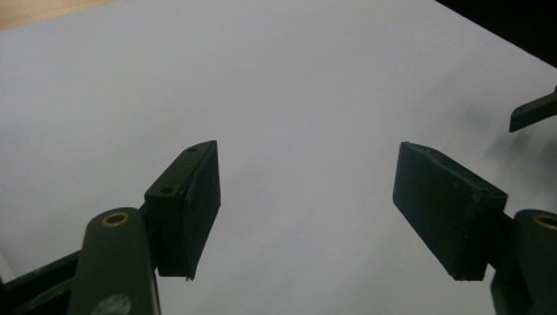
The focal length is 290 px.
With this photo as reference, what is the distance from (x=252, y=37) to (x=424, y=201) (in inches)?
10.91

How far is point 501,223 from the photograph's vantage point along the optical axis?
0.231ft

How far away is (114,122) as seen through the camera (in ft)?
0.73

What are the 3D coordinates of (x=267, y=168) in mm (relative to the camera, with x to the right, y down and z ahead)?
(-9, 9, 224)

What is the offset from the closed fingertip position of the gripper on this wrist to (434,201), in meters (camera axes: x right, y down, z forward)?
(0.037, 0.011, -0.027)

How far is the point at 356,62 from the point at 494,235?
0.28 m

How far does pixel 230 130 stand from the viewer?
0.24m

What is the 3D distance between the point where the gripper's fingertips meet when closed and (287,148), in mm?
126

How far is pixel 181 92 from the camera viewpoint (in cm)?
25.1

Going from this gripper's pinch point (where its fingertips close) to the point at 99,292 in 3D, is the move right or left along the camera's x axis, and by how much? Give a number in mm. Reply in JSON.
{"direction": "left", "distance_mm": 41}

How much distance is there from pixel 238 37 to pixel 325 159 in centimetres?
17.0

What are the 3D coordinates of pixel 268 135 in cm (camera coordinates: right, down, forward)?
(-0.8, -1.9, 24.1)

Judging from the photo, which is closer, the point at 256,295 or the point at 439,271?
the point at 256,295

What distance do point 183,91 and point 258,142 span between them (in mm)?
83

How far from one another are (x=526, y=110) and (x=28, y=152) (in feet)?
1.32

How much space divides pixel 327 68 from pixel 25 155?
0.888 ft

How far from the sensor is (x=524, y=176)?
0.27m

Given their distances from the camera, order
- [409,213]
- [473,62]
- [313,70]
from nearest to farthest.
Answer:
1. [409,213]
2. [313,70]
3. [473,62]

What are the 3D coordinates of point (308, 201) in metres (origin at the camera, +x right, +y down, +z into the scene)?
(0.022, 0.033, 0.215)

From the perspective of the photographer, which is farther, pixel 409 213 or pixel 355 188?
pixel 355 188

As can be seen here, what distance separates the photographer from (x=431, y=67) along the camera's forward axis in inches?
13.55

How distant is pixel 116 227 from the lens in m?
0.07

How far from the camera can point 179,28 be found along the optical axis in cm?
29.9

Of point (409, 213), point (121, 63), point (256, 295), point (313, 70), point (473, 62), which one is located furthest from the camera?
point (473, 62)

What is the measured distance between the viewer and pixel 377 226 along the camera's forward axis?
0.21 metres

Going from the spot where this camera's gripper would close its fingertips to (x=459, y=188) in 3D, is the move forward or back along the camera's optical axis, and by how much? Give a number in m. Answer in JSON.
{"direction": "back", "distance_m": 0.036}

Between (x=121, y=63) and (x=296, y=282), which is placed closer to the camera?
(x=296, y=282)
